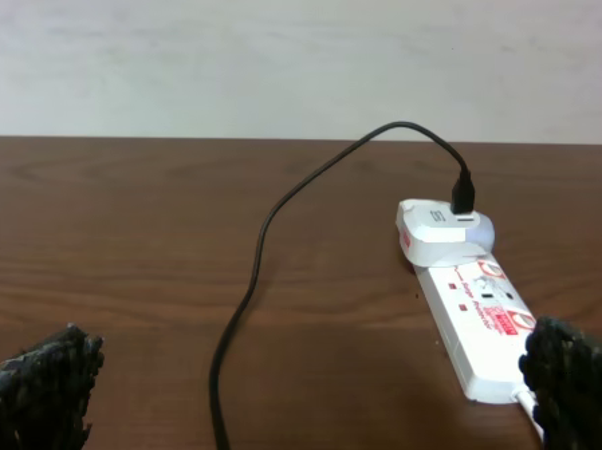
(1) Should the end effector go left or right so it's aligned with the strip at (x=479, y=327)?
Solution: right
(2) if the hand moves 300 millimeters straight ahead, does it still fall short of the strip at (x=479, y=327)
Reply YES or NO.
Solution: NO
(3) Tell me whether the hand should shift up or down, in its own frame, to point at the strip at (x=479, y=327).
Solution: down
